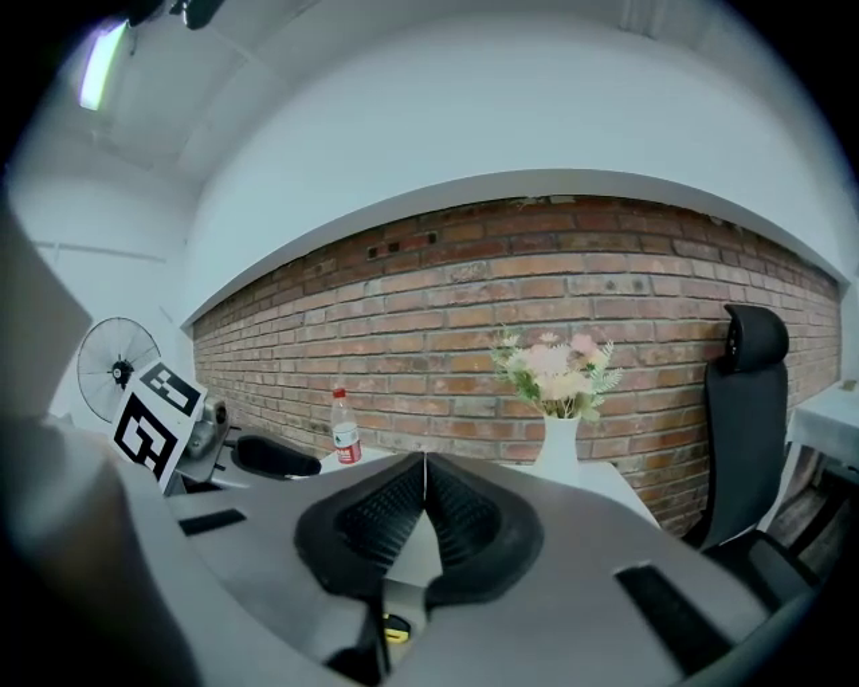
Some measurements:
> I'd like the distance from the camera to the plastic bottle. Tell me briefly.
Roughly 46 centimetres.
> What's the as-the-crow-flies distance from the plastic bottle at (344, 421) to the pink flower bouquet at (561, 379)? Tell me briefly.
Close to 46 centimetres.
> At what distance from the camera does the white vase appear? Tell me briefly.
About 27 centimetres from the camera.
